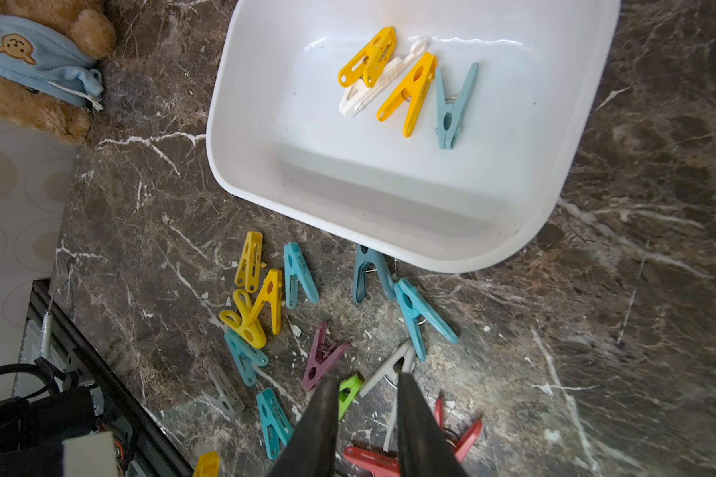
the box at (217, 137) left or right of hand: Left.
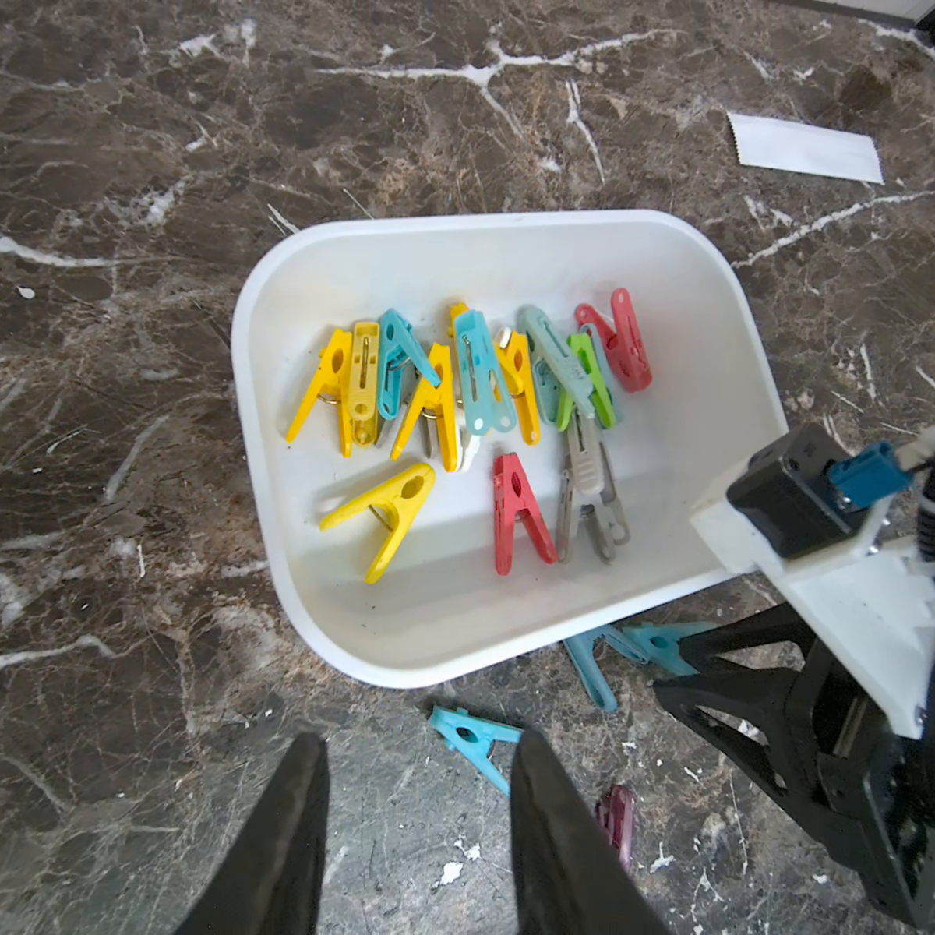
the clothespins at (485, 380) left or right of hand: Right.
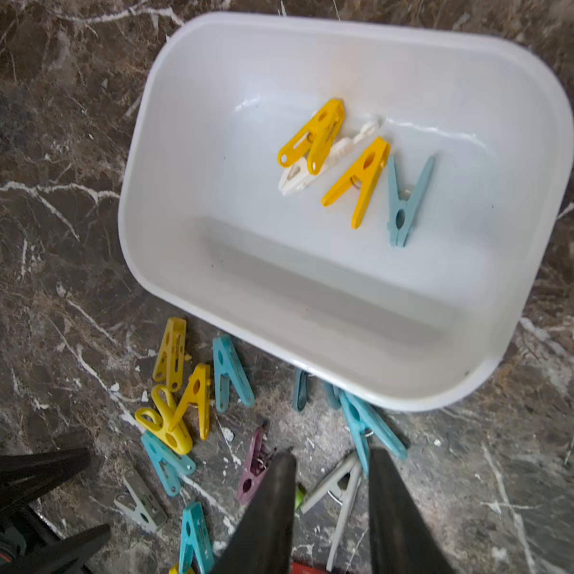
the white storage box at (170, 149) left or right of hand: Left.
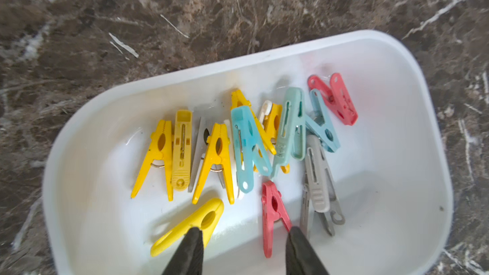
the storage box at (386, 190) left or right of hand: Right.
